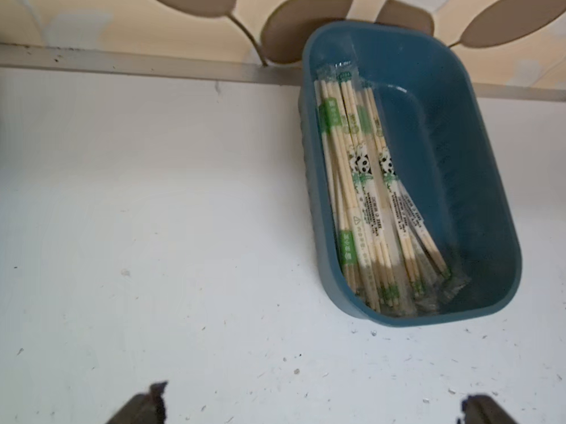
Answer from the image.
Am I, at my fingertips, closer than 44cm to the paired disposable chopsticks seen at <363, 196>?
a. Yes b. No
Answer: a
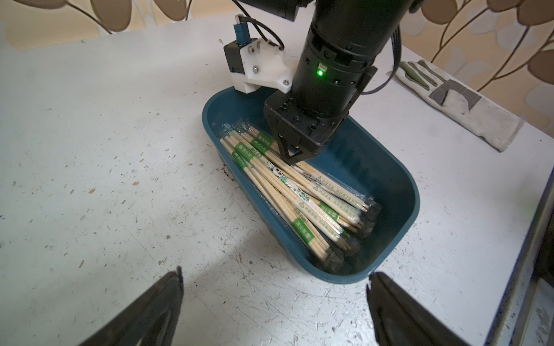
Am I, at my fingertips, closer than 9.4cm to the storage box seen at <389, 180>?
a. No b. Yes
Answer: a
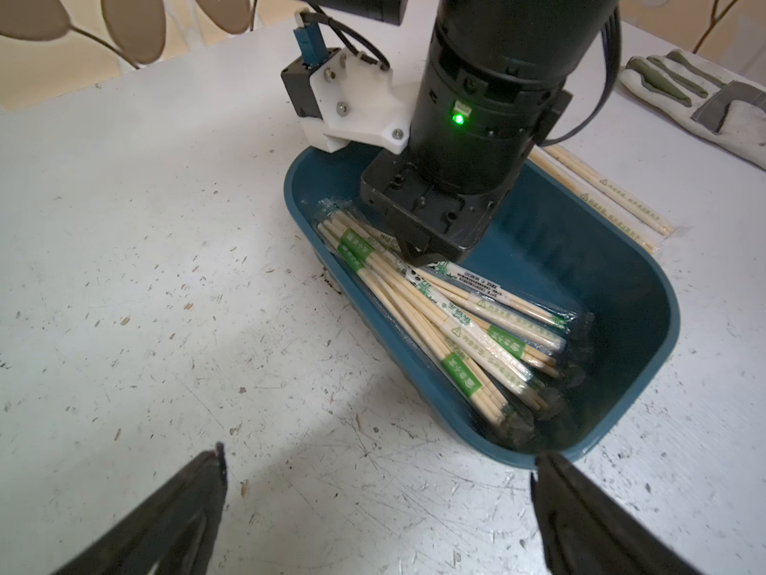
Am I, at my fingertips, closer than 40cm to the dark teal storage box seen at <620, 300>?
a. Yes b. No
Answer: a
